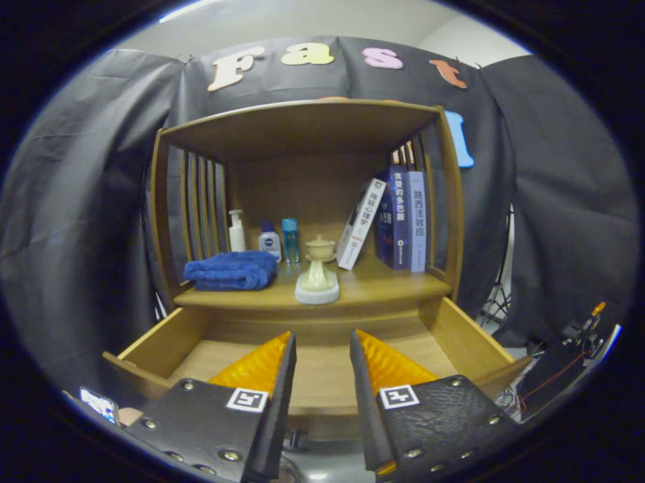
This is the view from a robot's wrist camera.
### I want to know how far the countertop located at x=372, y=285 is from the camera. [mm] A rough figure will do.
~407 millimetres

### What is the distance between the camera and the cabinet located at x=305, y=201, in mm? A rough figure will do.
~678 millimetres

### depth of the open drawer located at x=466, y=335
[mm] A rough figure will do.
~251 millimetres

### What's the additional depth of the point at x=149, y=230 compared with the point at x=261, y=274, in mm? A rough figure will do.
~244 millimetres

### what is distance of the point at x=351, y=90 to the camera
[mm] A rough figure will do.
~668 millimetres

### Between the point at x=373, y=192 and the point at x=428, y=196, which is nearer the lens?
The point at x=428, y=196

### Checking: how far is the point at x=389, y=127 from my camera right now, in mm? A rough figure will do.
~425 millimetres

